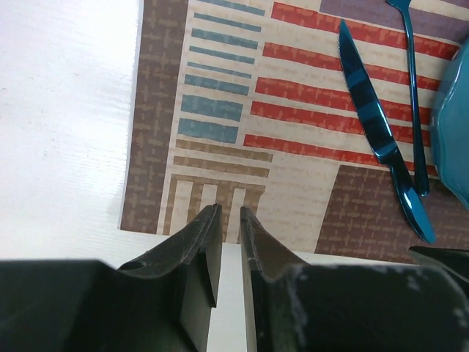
Q1. Tell me the gap between the fingertips and the blue spoon at x=422, y=185.
a: 19.9 cm
b: 9.7 cm
c: 2.3 cm
d: 4.7 cm
A1. a

Q2. Tell me the gap between the fingertips and the knife at x=371, y=117.
a: 15.1 cm
b: 31.8 cm
A2. a

